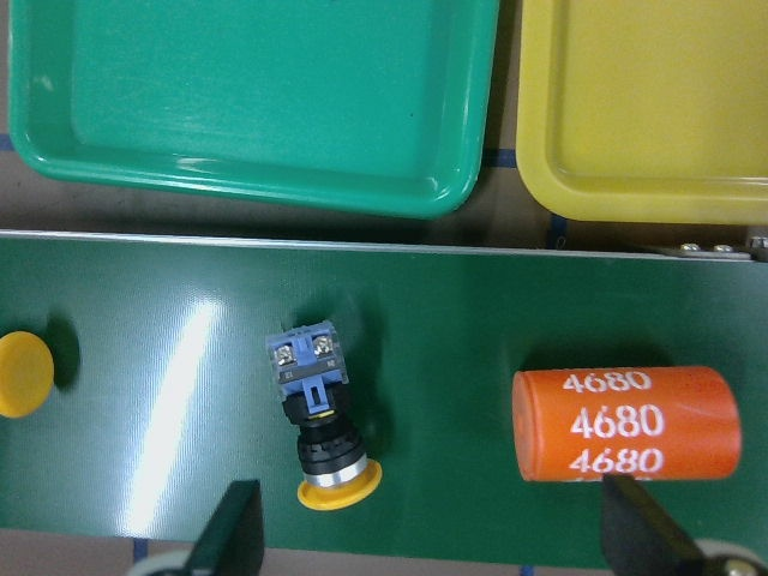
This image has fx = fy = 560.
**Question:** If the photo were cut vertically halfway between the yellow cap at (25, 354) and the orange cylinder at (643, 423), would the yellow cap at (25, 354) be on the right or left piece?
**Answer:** left

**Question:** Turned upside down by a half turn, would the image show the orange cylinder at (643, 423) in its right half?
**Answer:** no

